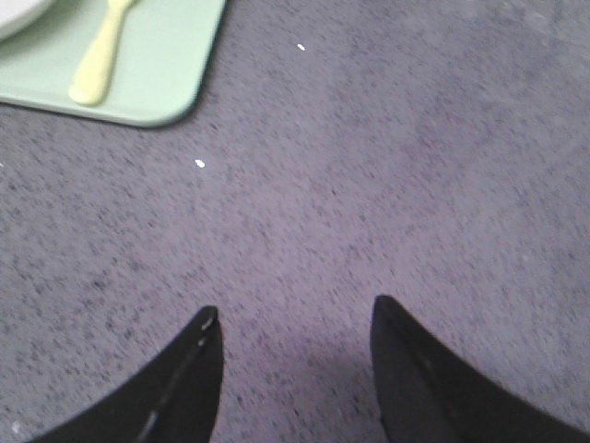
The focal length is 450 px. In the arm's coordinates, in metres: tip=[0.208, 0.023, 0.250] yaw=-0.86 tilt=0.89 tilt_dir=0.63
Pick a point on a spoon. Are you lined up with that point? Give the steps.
Spoon: pixel (88, 88)
Going straight down, the gripper lands at: (276, 408)
Gap right in the image ≈ -0.133 m
Gap up in the image ≈ 0.206 m
Image right, in the arm's axes = (cos(yaw), sin(yaw)) = (cos(-0.86), sin(-0.86)) = (0.652, -0.758)
Image up, in the arm's axes = (-sin(yaw), cos(yaw)) = (0.758, 0.652)
Move = gap right * image right + gap up * image up = -0.133 * (0.652, -0.758) + 0.206 * (0.758, 0.652) = (0.069, 0.235) m
Goal = tip + move = (0.208, 0.023) + (0.069, 0.235) = (0.277, 0.258) m
Distance to move = sqrt(0.069^2 + 0.235^2) = 0.245 m
Lined up (within 0.02 m)? 0.245 >= 0.02, so no
